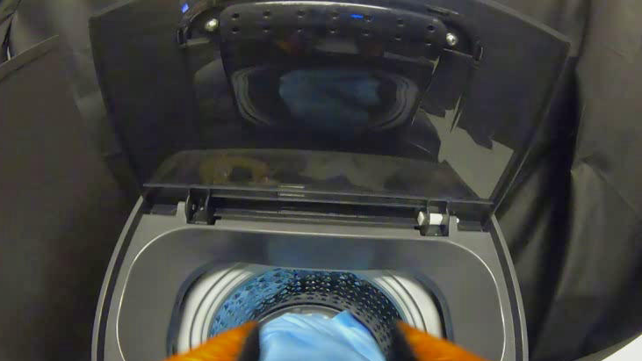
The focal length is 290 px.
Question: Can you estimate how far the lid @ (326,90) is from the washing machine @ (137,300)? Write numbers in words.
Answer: eleven inches

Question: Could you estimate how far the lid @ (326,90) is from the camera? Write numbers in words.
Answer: eight inches

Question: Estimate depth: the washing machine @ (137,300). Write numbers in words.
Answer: eight inches

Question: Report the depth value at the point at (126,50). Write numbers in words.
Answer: six inches

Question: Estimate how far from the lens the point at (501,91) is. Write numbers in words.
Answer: seven inches

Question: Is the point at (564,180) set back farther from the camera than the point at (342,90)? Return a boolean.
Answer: true

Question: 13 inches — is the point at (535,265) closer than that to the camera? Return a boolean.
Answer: false

